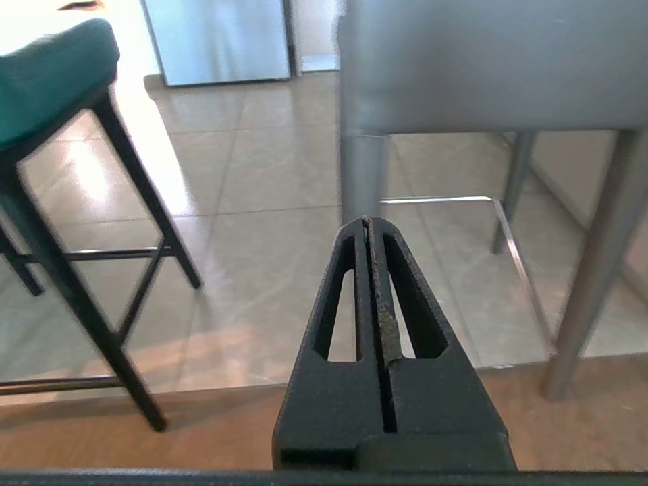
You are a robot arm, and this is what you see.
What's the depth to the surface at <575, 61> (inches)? 16.7in
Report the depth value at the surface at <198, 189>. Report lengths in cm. 140.6cm
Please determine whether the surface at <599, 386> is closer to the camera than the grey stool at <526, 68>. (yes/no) no
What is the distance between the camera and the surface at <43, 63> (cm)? 51.8cm
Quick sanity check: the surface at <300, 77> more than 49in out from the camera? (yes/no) yes
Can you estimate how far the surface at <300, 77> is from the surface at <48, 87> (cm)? 178.6cm
